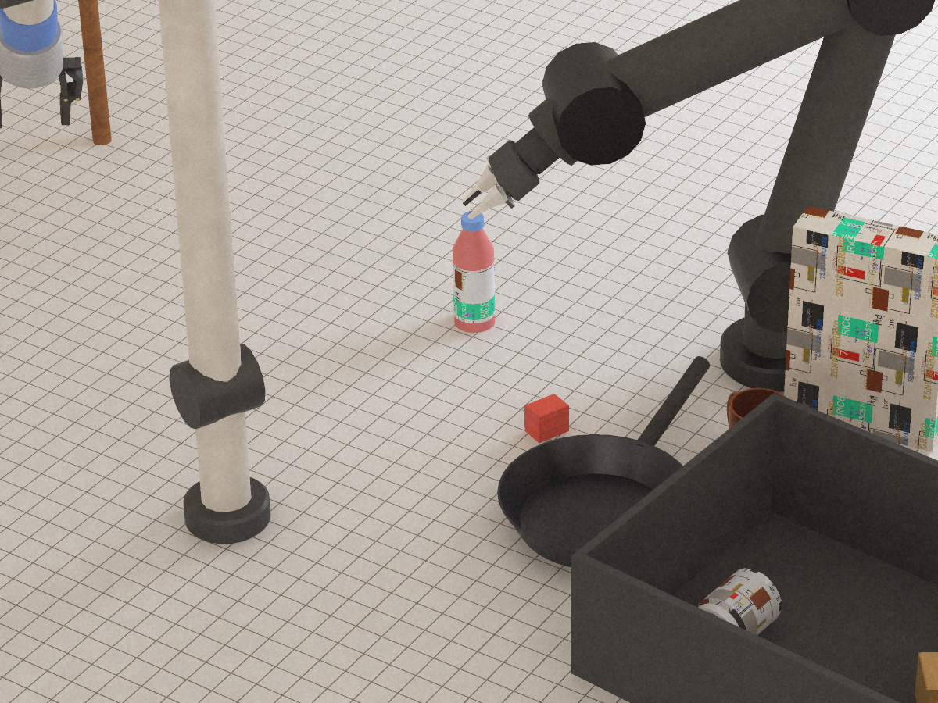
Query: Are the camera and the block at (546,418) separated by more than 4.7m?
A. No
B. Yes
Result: A
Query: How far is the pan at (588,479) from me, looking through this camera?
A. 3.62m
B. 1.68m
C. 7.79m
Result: A
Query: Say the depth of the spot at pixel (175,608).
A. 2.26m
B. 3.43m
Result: B
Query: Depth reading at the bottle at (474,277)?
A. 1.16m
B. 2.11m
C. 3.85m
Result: C
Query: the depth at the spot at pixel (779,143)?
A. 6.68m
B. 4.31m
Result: B
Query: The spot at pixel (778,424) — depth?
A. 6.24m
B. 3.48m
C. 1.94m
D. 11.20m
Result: B
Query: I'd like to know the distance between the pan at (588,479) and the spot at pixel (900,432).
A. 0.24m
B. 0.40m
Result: B
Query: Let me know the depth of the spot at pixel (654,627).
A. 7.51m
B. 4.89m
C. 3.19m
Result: C
